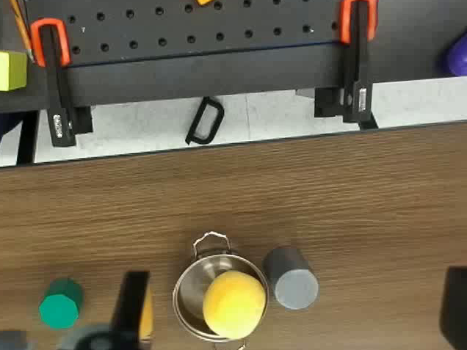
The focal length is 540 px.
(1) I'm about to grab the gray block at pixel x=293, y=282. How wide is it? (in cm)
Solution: 4.5 centimeters
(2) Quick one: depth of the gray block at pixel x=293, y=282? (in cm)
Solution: 53.9 centimeters
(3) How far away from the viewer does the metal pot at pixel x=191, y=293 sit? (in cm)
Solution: 59.3 centimeters
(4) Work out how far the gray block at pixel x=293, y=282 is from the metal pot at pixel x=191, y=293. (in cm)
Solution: 11.8 centimeters
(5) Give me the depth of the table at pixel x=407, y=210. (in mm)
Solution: 584 millimeters
